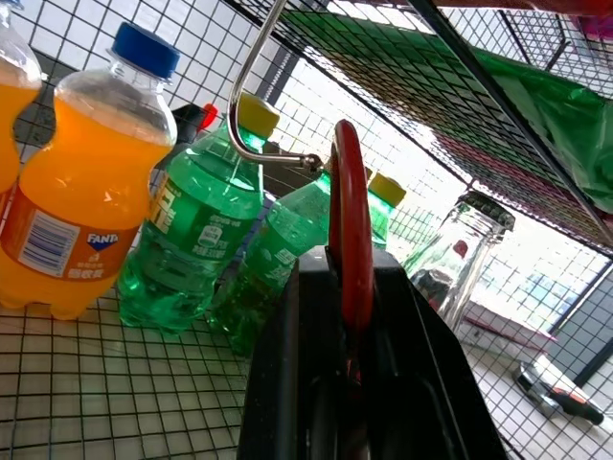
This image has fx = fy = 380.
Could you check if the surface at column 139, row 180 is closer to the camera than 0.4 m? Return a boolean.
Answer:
True
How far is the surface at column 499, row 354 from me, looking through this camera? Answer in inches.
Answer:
Roughly 25.8 in.
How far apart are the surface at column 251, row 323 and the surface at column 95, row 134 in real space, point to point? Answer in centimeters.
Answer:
Roughly 15.5 cm.
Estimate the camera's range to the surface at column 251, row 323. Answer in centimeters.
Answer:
Roughly 26.9 cm.
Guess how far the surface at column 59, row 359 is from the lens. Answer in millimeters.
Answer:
Roughly 199 mm.
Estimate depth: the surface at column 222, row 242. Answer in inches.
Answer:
Roughly 8.8 in.
